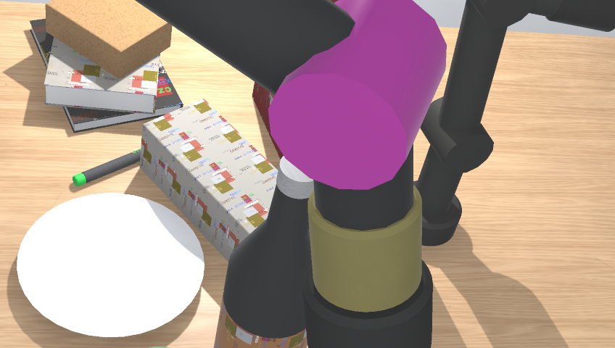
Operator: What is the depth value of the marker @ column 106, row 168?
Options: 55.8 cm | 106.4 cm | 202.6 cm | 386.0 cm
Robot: 106.4 cm
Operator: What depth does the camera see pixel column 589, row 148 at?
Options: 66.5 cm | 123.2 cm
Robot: 123.2 cm
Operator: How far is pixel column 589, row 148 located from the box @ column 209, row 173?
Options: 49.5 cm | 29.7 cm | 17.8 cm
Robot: 49.5 cm
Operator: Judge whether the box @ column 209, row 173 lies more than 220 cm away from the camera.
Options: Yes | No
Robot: No
